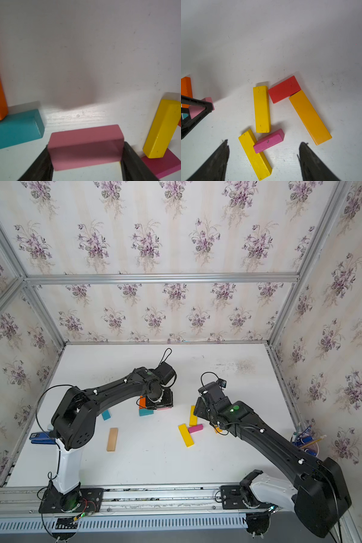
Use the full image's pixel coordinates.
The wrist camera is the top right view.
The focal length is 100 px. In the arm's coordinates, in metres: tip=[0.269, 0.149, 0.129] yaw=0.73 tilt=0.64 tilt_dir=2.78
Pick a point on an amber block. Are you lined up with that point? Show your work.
Amber block: pixel (310, 117)
Where the gripper would land if lowered straight down: (282, 121)
Offset right in the image ≈ 0.051 m
Offset up in the image ≈ 0.013 m
Image right, in the arm's axes = (cos(yaw), sin(yaw)) = (cos(0.73), sin(0.73)) = (0.745, 0.667)
Image up, in the arm's axes = (-sin(yaw), cos(yaw)) = (-0.667, 0.745)
Move = offset right · image right + offset up · image up = 0.051 · (0.745, 0.667) + 0.013 · (-0.667, 0.745) = (0.029, 0.044) m
Target = tip + move = (0.269, 0.149) + (0.029, 0.044) = (0.298, 0.193) m
Length of the move = √(0.029² + 0.044²) = 0.053 m
Lined up (within 0.02 m)? 0.053 ≥ 0.02, so no
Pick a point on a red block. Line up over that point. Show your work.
Red block: pixel (284, 89)
Where the gripper would land if lowered straight down: (282, 121)
Offset right in the image ≈ 0.006 m
Offset up in the image ≈ 0.062 m
Image right, in the arm's axes = (cos(yaw), sin(yaw)) = (cos(0.73), sin(0.73)) = (0.745, 0.667)
Image up, in the arm's axes = (-sin(yaw), cos(yaw)) = (-0.667, 0.745)
Move = offset right · image right + offset up · image up = 0.006 · (0.745, 0.667) + 0.062 · (-0.667, 0.745) = (-0.037, 0.050) m
Target = tip + move = (0.269, 0.149) + (-0.037, 0.050) = (0.232, 0.199) m
Length of the move = √((-0.037)² + 0.050²) = 0.062 m
Lined up before the move (within 0.02 m)? 0.062 ≥ 0.02, so no
